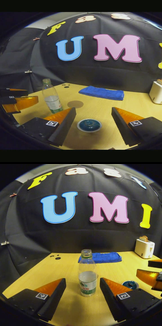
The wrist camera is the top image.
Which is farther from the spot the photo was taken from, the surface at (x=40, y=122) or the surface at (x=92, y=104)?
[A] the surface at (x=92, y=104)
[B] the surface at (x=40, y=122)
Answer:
[A] the surface at (x=92, y=104)
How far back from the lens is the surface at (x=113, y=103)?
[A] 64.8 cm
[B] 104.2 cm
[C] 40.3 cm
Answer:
[C] 40.3 cm
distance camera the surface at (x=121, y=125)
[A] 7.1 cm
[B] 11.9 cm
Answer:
[A] 7.1 cm
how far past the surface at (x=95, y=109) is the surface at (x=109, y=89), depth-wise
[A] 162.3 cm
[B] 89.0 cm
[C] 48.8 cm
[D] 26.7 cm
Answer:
[D] 26.7 cm
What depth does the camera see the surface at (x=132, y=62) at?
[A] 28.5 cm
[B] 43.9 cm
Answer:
[B] 43.9 cm
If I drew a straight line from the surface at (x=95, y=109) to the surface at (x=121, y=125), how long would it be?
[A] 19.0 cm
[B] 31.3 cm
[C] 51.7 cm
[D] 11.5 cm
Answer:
[B] 31.3 cm
